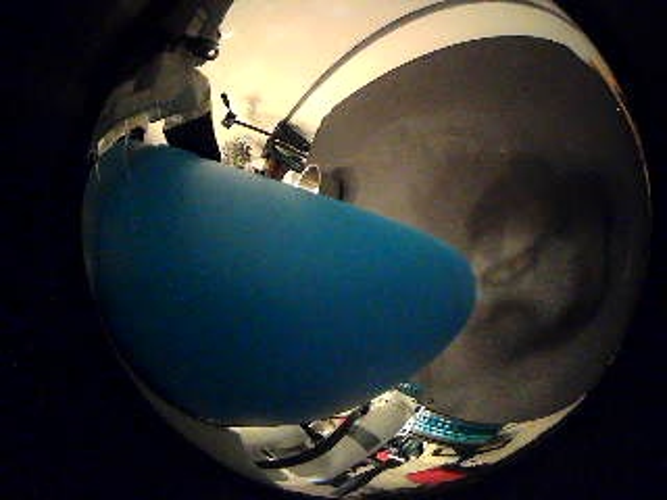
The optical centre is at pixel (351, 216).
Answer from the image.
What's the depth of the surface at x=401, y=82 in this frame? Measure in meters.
About 0.401 meters
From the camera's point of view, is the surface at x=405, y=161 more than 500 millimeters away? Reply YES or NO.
NO
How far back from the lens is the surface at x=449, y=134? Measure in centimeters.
About 25.9 centimeters
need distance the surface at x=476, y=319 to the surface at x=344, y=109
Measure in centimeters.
About 81.1 centimeters
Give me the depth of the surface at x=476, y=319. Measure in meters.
About 0.158 meters
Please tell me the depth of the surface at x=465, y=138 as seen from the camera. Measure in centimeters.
About 23.4 centimeters
